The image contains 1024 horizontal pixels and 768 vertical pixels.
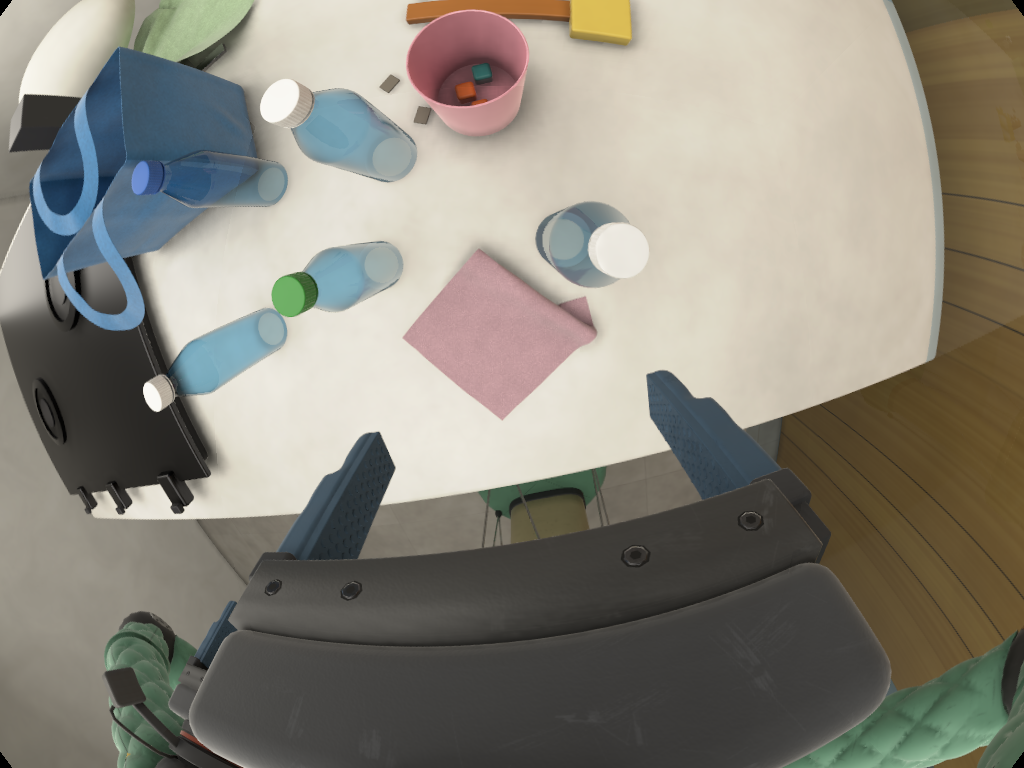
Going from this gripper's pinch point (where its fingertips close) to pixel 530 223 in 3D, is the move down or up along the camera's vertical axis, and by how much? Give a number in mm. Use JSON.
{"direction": "up", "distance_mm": 208}

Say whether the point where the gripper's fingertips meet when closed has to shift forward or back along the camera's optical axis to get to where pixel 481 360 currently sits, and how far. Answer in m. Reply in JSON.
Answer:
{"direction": "forward", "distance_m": 0.342}

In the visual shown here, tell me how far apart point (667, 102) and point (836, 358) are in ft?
1.627

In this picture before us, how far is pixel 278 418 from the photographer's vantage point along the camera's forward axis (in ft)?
1.747

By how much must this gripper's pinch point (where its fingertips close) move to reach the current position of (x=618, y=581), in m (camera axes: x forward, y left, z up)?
(-0.102, -0.015, -0.013)

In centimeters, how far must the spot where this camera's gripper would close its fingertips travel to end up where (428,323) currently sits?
35.2

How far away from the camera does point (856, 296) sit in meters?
0.443

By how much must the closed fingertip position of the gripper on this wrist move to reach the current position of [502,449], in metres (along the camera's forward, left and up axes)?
(0.396, 0.014, -0.079)

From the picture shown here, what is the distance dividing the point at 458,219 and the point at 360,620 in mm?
443

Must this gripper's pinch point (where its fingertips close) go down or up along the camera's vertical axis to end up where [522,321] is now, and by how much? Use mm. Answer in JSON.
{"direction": "up", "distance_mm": 94}

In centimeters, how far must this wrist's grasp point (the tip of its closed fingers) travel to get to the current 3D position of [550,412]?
37.7

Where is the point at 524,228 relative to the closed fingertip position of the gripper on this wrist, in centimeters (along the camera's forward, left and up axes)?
(27.7, -1.4, 20.3)

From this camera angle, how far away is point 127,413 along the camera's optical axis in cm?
48.1

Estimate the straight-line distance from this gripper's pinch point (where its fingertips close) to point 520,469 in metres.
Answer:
0.426

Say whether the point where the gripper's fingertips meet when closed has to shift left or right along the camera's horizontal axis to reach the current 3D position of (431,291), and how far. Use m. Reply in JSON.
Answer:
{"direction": "left", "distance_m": 0.101}

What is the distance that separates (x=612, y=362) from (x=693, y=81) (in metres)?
0.406

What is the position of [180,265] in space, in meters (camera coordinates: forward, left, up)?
(0.428, 0.536, 0.192)

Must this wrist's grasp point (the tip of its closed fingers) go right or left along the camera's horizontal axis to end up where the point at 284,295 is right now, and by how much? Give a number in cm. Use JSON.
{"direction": "left", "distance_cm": 16.9}

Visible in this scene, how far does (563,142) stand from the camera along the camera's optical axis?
15.19 inches

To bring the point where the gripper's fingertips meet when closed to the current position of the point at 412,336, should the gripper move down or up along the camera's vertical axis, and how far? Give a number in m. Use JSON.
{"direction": "up", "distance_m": 0.078}
